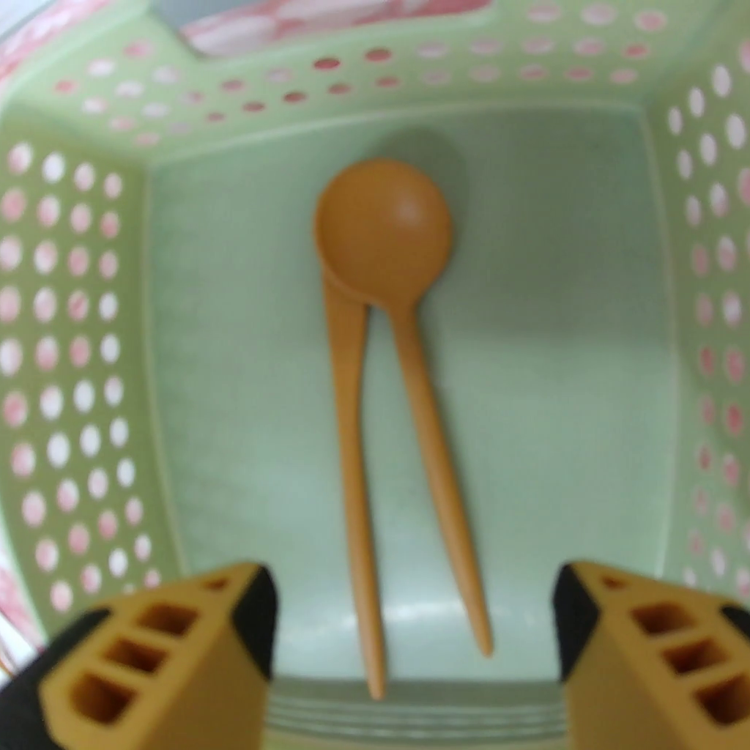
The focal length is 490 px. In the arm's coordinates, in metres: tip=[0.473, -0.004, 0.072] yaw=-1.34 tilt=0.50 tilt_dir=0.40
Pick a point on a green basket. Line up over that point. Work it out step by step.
Green basket: at (63, 366)
Going straight down, the gripper lands at: (442, 509)
Gap right in the picture ≈ -0.111 m
Gap up in the picture ≈ 0.047 m
Picture right, in the arm's axes = (cos(yaw), sin(yaw)) = (cos(-1.34), sin(-1.34)) = (0.229, -0.973)
Picture up, in the arm's axes = (-sin(yaw), cos(yaw)) = (0.973, 0.229)
Move = gap right * picture right + gap up * picture up = -0.111 * (0.229, -0.973) + 0.047 * (0.973, 0.229) = (0.020, 0.119) m
Target = tip + move = (0.473, -0.004) + (0.020, 0.119) = (0.493, 0.115) m
Length of the move = sqrt(0.020^2 + 0.119^2) = 0.121 m
Lined up to begin with (within 0.02 m)? 0.121 >= 0.02, so no
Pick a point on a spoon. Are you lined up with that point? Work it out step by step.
Spoon: at (381, 226)
Going straight down, the gripper lands at: (442, 509)
Gap right in the picture ≈ -0.016 m
Gap up in the picture ≈ 0.086 m
Picture right, in the arm's axes = (cos(yaw), sin(yaw)) = (cos(-1.34), sin(-1.34)) = (0.229, -0.973)
Picture up, in the arm's axes = (-sin(yaw), cos(yaw)) = (0.973, 0.229)
Move = gap right * picture right + gap up * picture up = -0.016 * (0.229, -0.973) + 0.086 * (0.973, 0.229) = (0.080, 0.035) m
Target = tip + move = (0.473, -0.004) + (0.080, 0.035) = (0.553, 0.031) m
Length of the move = sqrt(0.080^2 + 0.035^2) = 0.087 m
Lined up (within 0.02 m)? 0.087 >= 0.02, so no
